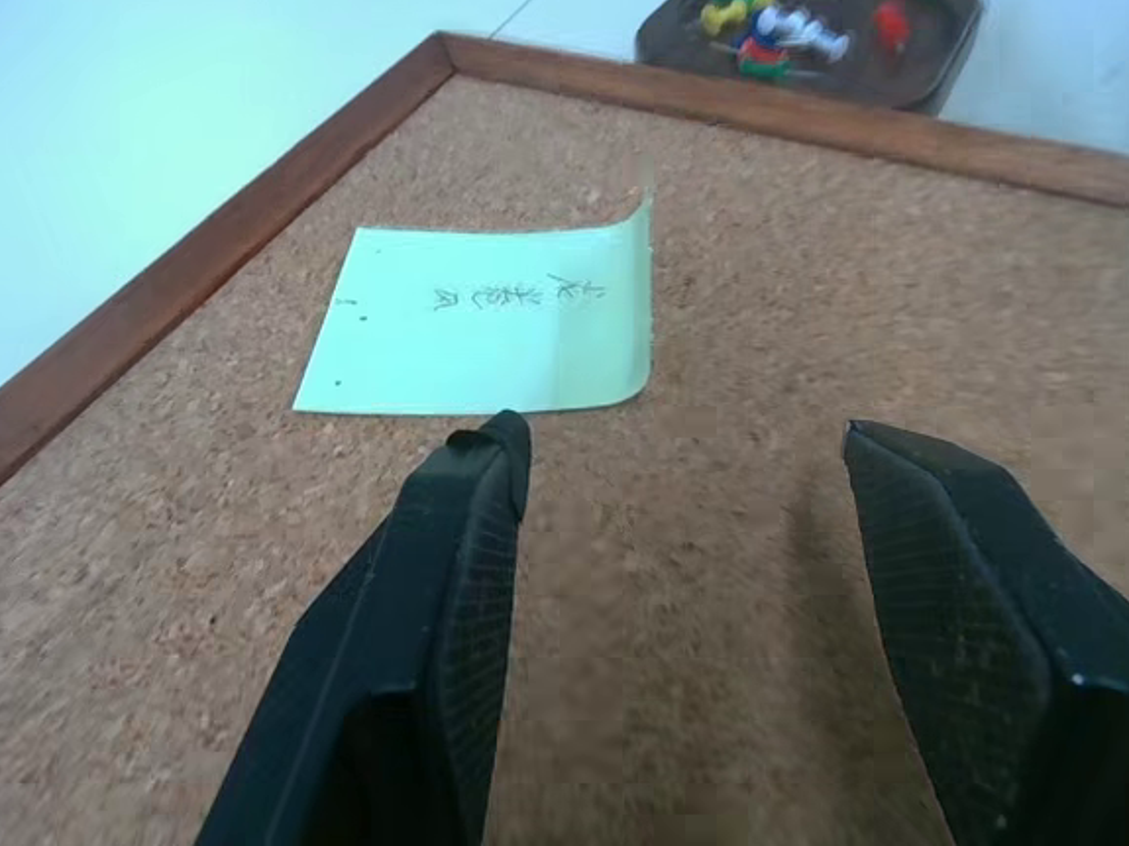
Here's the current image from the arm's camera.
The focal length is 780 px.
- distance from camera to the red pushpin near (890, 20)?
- Roughly 21.9 cm
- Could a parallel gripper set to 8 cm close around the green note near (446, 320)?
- Yes
